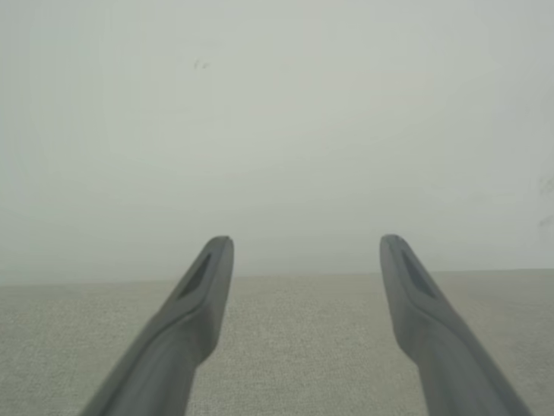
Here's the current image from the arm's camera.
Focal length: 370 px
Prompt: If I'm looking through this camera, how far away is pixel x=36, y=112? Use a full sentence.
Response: Pixel x=36, y=112 sits 56.2 cm from the camera.

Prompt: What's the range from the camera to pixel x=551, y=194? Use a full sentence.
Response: Pixel x=551, y=194 is at a depth of 76.0 cm.

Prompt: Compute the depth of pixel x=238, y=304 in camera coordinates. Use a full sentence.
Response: The camera is separated from pixel x=238, y=304 by 42.3 cm.

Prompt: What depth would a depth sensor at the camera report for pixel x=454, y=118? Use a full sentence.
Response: Measured from the camera, pixel x=454, y=118 is 66.2 cm away.

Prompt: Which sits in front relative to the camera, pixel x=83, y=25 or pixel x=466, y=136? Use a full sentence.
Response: Measured from the camera, the closer of pixel x=83, y=25 and pixel x=466, y=136 is pixel x=83, y=25.

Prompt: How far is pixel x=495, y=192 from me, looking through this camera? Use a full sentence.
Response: The z-distance from the camera to pixel x=495, y=192 is 73.1 cm.

